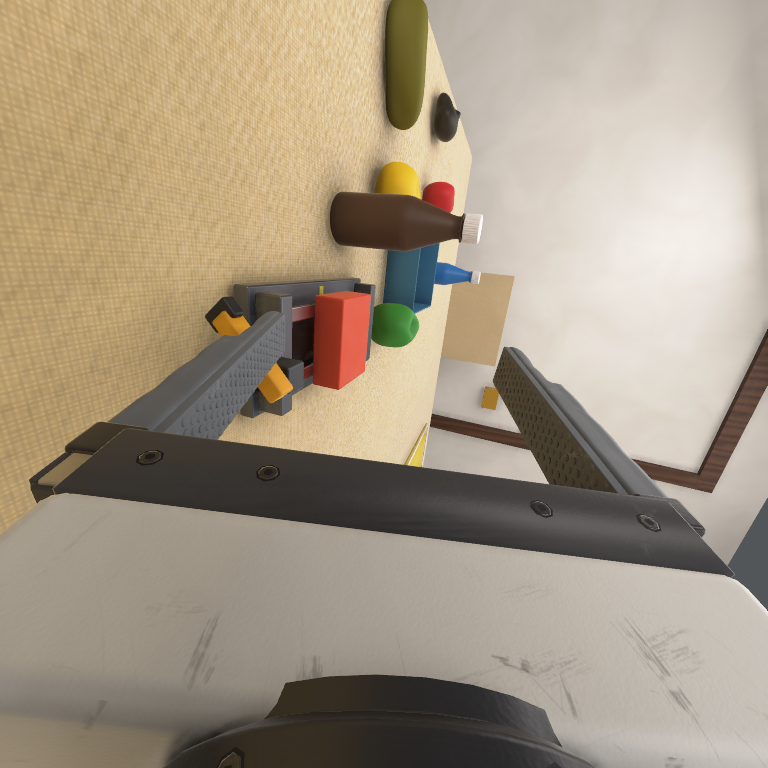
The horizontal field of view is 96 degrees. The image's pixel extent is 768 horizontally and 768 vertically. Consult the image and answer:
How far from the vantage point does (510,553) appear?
62mm

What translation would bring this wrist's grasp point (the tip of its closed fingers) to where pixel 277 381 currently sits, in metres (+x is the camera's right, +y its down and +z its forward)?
(-0.072, 0.020, 0.009)

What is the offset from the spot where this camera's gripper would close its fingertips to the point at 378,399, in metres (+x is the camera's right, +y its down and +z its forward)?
(-0.017, 0.053, 0.491)

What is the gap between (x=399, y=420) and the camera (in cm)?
93.0

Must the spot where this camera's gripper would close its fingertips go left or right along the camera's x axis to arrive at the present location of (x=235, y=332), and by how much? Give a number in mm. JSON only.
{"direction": "left", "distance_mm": 96}

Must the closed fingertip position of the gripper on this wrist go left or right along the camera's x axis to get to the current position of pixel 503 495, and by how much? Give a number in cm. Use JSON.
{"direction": "right", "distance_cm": 2.1}

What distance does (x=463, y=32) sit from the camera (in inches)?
74.74

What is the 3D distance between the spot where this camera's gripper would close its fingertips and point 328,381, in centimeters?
15.2

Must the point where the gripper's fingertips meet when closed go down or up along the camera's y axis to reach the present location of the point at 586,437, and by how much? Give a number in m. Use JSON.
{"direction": "down", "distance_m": 0.041}

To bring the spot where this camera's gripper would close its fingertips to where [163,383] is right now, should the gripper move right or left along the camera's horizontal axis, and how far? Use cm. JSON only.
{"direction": "left", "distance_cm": 7.9}

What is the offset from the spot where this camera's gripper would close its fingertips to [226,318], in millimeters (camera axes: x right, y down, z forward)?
(-102, -19, 3)

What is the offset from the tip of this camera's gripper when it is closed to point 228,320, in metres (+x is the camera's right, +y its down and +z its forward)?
(-0.100, -0.017, 0.003)

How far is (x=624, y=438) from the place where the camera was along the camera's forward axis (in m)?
2.26

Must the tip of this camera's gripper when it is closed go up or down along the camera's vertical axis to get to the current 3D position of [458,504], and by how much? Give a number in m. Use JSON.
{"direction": "down", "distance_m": 0.046}

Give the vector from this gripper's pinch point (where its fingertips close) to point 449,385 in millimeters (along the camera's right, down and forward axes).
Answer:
(477, 32, 2328)

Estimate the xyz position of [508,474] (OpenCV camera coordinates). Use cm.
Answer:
(93.8, 68.2, 259.6)

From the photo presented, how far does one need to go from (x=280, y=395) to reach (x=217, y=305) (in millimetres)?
67

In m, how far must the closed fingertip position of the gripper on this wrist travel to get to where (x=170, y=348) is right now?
0.14

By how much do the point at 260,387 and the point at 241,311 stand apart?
0.05 m
